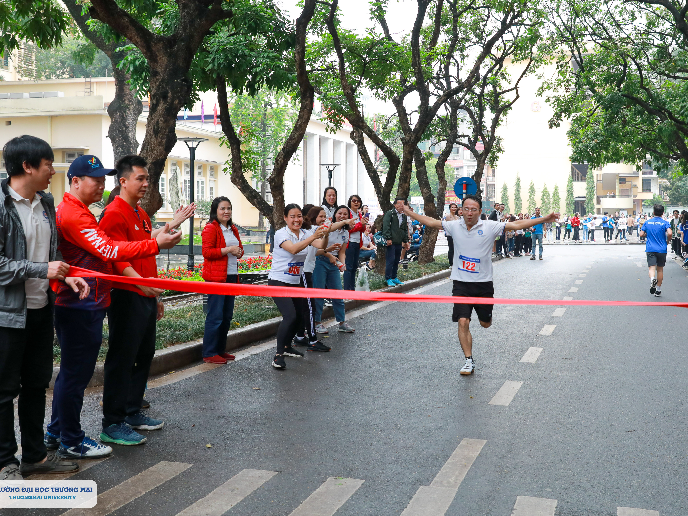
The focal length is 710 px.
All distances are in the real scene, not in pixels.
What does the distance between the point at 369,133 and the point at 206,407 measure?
11646 mm

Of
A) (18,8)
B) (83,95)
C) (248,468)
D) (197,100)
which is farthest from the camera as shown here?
(83,95)

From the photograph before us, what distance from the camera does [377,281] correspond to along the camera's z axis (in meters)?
14.4

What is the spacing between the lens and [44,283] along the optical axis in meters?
3.94

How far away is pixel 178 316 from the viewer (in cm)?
954

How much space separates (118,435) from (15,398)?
168cm

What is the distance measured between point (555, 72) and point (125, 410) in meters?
29.2

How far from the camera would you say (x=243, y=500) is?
3.80 meters

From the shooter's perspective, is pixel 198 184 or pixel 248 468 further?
pixel 198 184

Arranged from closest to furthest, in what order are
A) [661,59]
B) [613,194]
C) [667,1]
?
[667,1], [661,59], [613,194]

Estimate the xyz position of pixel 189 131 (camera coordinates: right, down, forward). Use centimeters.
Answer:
(-807, -664, 3704)

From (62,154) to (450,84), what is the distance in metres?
18.6

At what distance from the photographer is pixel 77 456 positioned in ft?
14.5

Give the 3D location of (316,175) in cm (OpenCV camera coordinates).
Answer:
(-211, -645, 5506)

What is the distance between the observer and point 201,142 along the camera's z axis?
35608 millimetres

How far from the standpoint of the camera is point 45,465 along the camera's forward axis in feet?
13.5

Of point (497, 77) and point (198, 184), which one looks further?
point (198, 184)

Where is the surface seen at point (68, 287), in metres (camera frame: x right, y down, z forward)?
(-1.64, 0.18, 4.20)

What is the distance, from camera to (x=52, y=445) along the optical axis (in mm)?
4589

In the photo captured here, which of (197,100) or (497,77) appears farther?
(497,77)

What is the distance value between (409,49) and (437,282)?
672cm

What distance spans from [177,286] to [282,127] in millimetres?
38584

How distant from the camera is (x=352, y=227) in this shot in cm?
1053
